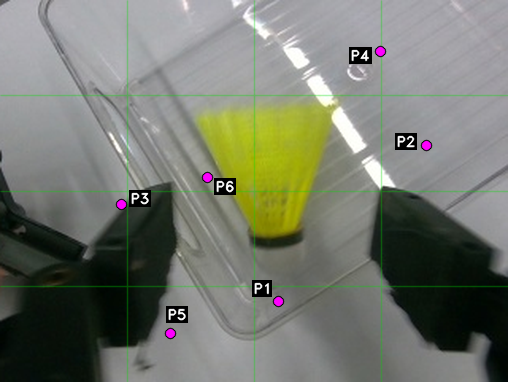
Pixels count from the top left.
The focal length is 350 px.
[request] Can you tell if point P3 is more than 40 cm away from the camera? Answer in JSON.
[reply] {"answer": false}
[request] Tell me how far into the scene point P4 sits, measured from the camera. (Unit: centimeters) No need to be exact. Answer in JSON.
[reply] {"answer_cm": 21}
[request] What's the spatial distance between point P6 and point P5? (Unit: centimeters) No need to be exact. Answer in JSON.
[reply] {"answer_cm": 9}
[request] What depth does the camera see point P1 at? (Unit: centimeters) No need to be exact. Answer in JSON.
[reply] {"answer_cm": 19}
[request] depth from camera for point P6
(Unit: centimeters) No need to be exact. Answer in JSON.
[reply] {"answer_cm": 20}
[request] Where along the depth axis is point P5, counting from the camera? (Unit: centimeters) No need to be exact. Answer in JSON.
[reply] {"answer_cm": 19}
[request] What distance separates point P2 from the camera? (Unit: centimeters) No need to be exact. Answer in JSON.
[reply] {"answer_cm": 20}
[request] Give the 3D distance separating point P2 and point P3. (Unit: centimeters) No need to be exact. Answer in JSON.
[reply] {"answer_cm": 18}
